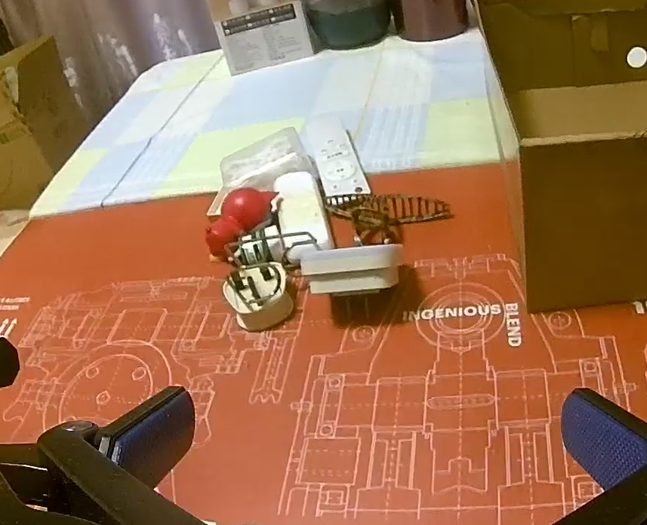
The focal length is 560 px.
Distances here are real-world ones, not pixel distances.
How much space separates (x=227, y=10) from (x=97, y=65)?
1300 mm

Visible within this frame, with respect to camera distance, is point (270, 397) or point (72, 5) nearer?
point (270, 397)

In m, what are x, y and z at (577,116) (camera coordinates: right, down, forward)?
(0.251, -0.147, 0.514)

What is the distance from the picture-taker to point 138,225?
563mm

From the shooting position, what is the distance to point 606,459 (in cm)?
10.1

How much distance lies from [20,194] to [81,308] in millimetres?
1027

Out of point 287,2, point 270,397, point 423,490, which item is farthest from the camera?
point 287,2

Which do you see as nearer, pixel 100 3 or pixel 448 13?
pixel 448 13

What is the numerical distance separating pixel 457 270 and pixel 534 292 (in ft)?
0.239

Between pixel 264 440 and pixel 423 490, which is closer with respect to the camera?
pixel 423 490

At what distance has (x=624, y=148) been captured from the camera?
260 mm

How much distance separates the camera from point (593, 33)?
0.510 metres

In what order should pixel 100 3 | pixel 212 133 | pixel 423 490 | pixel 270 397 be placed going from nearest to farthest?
pixel 423 490 < pixel 270 397 < pixel 212 133 < pixel 100 3

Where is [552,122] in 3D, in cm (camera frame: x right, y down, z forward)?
(22.4, -13.9, 51.7)

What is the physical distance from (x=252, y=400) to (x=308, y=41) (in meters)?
0.583

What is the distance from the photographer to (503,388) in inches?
12.38

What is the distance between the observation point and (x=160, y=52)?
1757 mm

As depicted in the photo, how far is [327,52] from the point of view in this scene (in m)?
0.794

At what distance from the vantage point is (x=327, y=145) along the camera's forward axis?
0.551 metres

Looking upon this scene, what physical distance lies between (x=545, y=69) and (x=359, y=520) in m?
0.490

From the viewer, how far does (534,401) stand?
30.1 cm

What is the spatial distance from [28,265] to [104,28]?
4.748ft

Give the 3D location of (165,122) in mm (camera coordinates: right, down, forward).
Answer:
(-218, -190, 741)
